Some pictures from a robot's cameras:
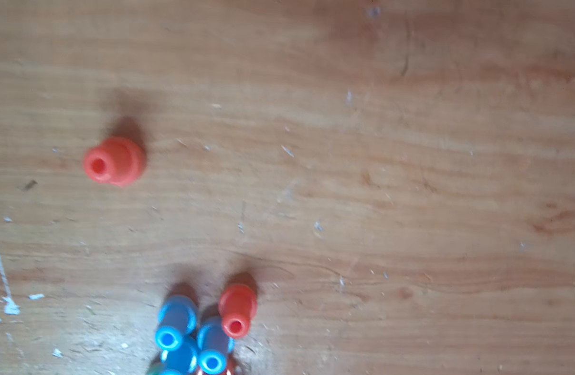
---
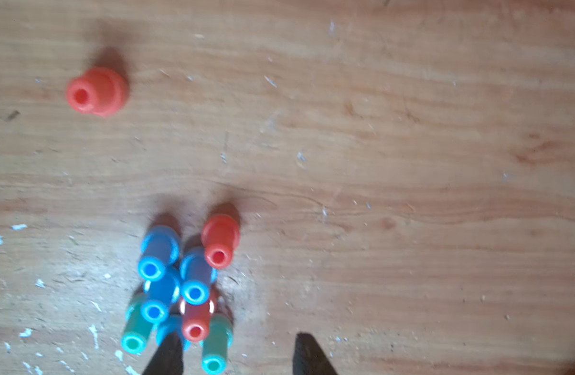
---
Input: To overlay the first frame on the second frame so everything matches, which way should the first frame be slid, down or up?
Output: up
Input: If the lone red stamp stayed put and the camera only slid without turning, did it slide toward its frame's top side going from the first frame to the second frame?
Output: no
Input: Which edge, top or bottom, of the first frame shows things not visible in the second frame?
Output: top
